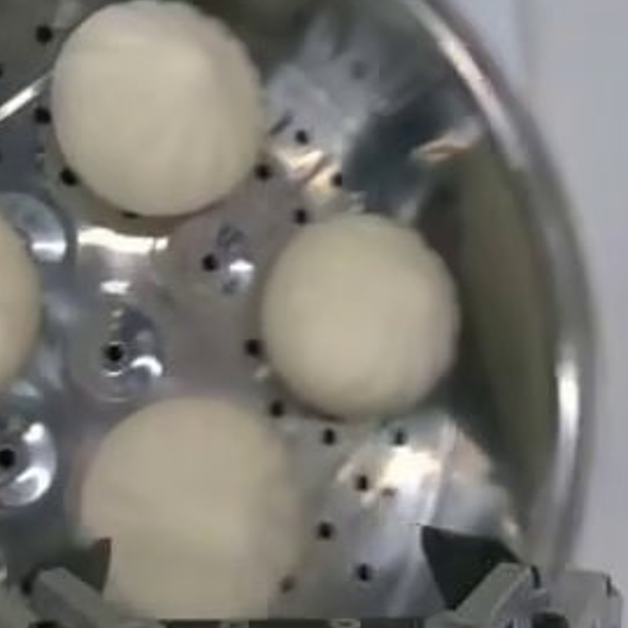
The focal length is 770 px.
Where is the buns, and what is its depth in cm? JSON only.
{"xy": [161, 105], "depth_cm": 24.8}
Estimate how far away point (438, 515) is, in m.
0.29
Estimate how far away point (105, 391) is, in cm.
26.4
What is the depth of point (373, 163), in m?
0.30
